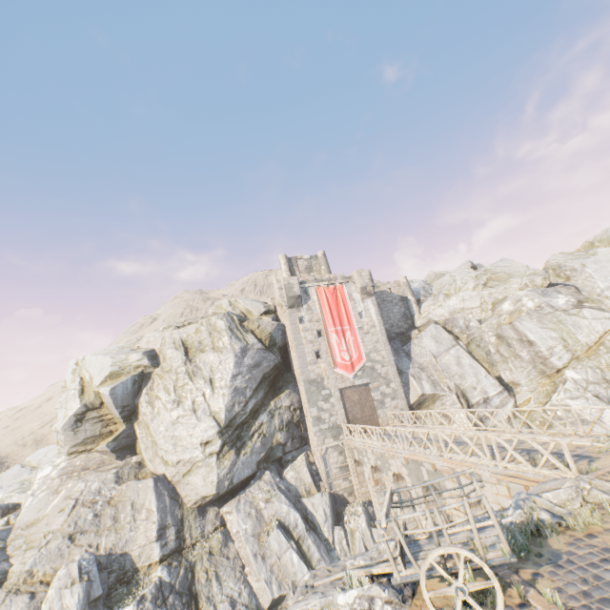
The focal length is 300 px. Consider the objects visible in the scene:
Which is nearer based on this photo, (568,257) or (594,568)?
(594,568)

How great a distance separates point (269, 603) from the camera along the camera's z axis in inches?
696

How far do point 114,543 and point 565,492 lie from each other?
2348 centimetres

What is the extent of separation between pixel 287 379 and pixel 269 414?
145 inches

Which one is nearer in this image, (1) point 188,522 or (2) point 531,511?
(2) point 531,511

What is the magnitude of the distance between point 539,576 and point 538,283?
3137 centimetres

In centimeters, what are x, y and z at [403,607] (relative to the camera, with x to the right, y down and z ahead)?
(181, 555, 559)

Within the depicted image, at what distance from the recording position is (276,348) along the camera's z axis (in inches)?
1104

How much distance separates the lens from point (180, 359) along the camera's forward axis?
2584 centimetres

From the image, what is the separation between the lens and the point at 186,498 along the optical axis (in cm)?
2145

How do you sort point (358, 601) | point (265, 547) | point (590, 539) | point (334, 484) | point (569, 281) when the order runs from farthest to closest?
point (569, 281)
point (334, 484)
point (265, 547)
point (590, 539)
point (358, 601)

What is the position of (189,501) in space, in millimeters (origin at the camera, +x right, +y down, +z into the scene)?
(-8098, 13763, 21328)

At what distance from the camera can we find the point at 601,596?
4922 mm

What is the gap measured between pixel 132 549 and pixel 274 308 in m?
21.0

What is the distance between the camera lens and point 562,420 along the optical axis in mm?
22859

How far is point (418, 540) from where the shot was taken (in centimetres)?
631

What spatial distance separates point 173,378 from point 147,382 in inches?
111

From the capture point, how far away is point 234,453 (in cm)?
2253

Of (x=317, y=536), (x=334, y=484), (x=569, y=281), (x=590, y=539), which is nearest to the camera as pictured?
(x=590, y=539)

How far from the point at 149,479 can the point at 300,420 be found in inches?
470

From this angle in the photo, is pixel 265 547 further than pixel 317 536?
No

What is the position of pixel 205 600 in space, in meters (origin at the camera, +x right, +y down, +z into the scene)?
(-5.67, 16.84, 17.36)

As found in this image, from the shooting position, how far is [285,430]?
25.4m
